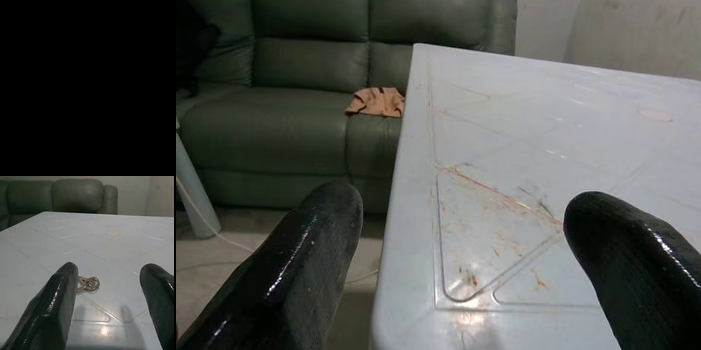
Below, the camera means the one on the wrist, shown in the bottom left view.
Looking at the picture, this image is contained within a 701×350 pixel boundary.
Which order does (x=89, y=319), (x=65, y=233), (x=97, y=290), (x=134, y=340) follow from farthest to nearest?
(x=65, y=233) > (x=97, y=290) > (x=89, y=319) > (x=134, y=340)

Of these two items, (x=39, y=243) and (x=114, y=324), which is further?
(x=39, y=243)

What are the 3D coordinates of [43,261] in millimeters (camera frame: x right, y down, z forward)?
(-94, -3, 330)

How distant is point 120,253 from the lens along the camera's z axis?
364 mm

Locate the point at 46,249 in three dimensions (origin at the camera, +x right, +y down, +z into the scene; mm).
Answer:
(-103, -35, 390)

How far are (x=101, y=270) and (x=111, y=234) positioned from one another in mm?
252

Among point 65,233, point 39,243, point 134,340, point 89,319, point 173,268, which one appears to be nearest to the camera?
point 134,340

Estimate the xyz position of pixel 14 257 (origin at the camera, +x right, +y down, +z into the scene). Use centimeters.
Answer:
(-16.4, -1.3, 35.0)

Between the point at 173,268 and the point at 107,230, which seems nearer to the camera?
the point at 173,268

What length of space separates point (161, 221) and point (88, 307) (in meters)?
0.691

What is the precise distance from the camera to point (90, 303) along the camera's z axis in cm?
21.4

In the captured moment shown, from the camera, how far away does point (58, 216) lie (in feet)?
2.598

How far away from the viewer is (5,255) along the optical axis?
35.8 centimetres

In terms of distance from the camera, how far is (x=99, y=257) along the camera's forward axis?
0.344 metres

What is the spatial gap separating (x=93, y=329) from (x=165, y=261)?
0.239 meters

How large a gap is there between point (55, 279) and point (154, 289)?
53 millimetres

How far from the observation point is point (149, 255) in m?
0.352

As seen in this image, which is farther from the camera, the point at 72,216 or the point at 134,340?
the point at 72,216

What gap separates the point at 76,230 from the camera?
54.6cm

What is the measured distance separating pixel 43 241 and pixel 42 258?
11.7 centimetres

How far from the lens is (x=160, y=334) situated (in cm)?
7.3

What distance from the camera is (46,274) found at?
0.284 m

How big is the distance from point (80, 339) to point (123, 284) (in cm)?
11.9
